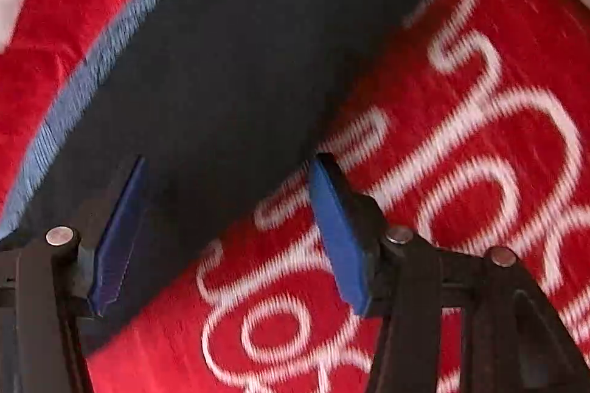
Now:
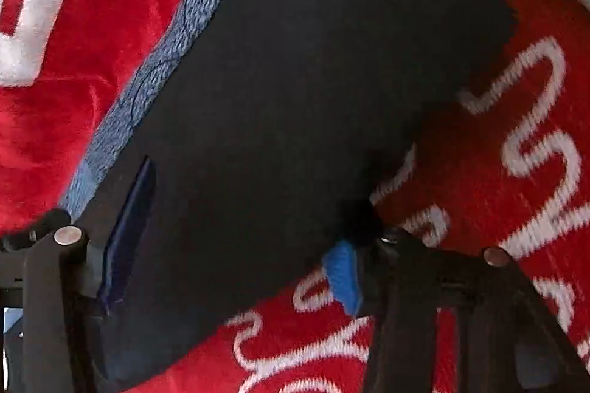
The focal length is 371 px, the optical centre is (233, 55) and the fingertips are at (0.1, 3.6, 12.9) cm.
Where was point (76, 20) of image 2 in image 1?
out of view
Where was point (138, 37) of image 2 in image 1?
[106, 6]
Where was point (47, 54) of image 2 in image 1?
[20, 19]
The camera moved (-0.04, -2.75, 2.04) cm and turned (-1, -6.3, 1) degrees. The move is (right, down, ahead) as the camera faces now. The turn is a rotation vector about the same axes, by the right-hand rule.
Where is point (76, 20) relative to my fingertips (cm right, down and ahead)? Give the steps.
In image 1: out of view, so can't triangulate
Depth ~ 23.4 cm
Right of the camera ~ -10.6 cm
Down from the camera ~ -2.3 cm
From the fingertips = (right, down, depth) - fingertips = (-10.6, -2.3, 23.4) - (0.1, 3.6, 12.9) = (-10.7, -5.9, 10.5) cm
If I closed now, would that point be between the fingertips? no
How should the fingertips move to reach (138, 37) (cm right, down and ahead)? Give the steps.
In image 1: (106, 6)
Lens distortion: small
With the camera's turn undone = (106, 6) rotated by (1, 6.3, -1) degrees = (149, 3)
Shift in y = 3 - 37 = -34 px
Pixels from centre = 3 - 55 = -52 px
Depth = (focal length * move down - pixels from centre * move ahead) / shift = (371 * (-2.75) - (-52) * 2.04) / (-34) = (-1020.25 - (-106.08)) / (-34) = -914.17 / (-34) = 26.9 cm
Right of the camera = (x - centre x) * depth / focal length = (138 - 233) * 26.9 / 371 = -6.9 cm
Down from the camera = (y - centre y) * depth / focal length = (37 - 55) * 26.9 / 371 = -1.3 cm
From the fingertips = (right, down, depth) - fingertips = (-6.9, -1.3, 26.9) - (0.1, 3.6, 12.9) = (-7.0, -4.9, 14.0) cm
If I closed now, would that point be between the fingertips? no
